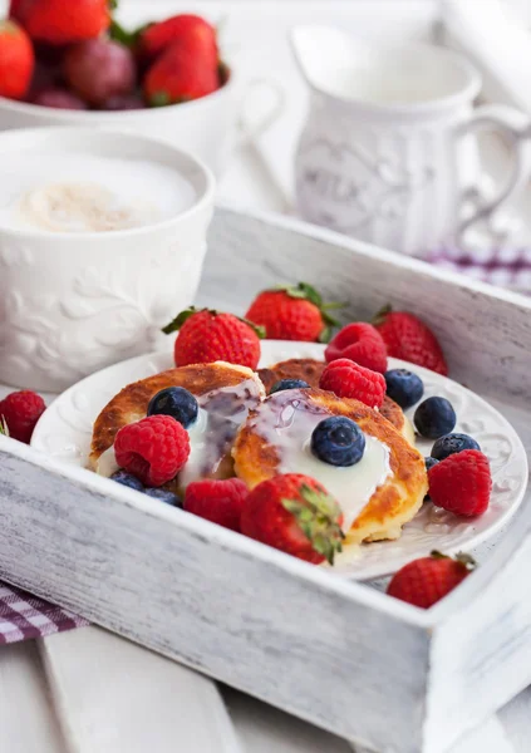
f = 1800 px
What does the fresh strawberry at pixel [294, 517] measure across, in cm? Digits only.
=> 2.9
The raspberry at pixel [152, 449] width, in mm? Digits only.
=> 21
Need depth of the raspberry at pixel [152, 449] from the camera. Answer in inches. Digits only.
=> 21.5
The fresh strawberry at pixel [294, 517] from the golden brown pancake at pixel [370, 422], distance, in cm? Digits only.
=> 7.2
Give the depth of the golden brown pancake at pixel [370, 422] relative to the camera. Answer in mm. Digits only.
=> 574
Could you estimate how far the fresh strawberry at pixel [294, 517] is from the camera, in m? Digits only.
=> 0.512
